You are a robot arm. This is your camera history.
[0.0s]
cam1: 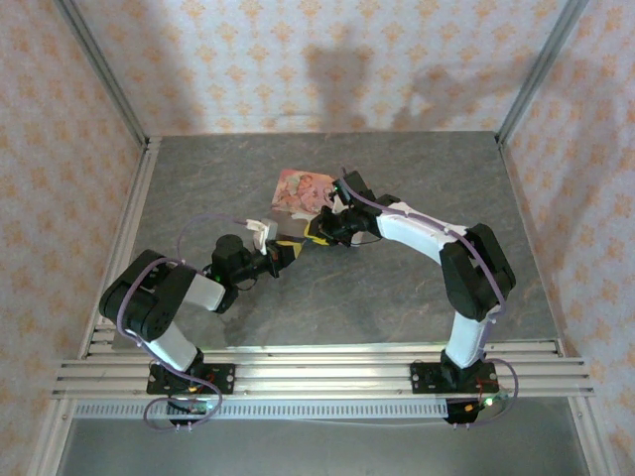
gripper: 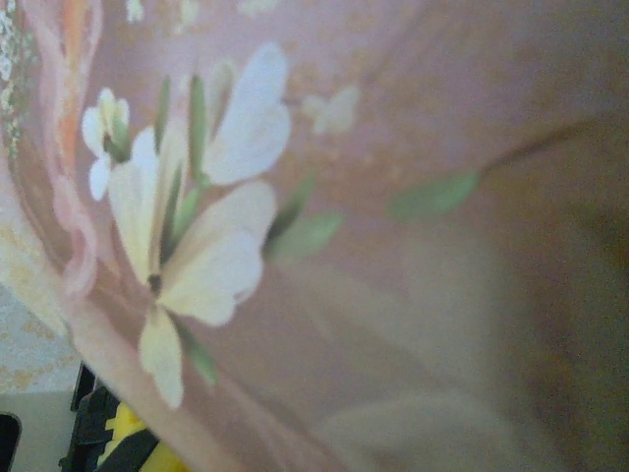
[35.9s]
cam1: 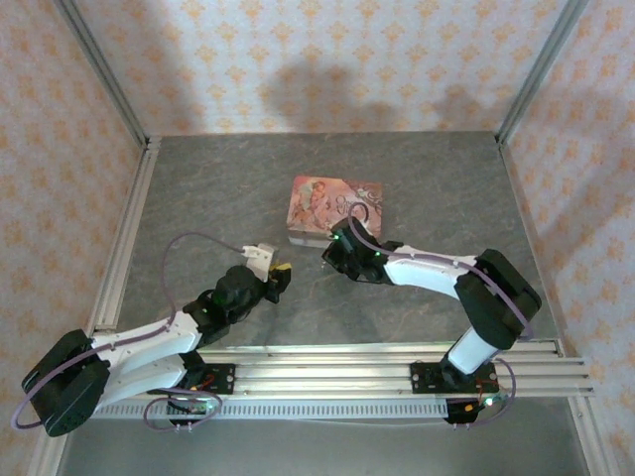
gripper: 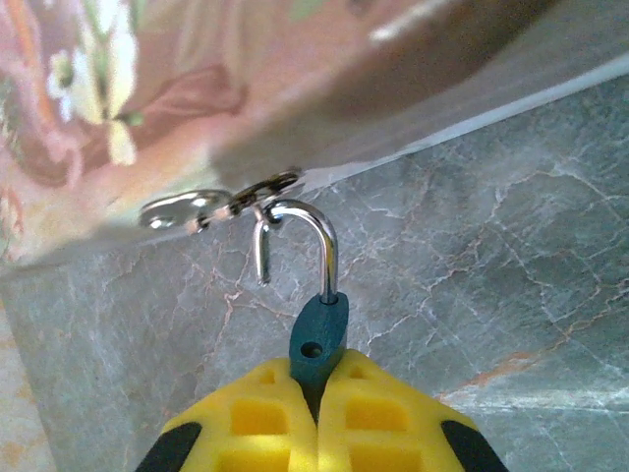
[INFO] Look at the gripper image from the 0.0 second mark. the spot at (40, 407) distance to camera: 5.8 inches
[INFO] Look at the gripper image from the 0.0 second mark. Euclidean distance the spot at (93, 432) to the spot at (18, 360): 21.0 inches
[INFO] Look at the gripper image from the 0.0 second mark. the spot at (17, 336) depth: 20.9 inches
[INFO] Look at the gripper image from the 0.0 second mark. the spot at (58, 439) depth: 5.7 inches
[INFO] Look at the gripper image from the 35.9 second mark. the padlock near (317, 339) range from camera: 3.3 inches
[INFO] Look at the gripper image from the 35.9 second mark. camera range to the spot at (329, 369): 3.2 inches
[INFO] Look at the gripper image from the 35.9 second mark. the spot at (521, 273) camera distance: 4.3 inches
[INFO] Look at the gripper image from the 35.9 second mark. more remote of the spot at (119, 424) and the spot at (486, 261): The spot at (119, 424)
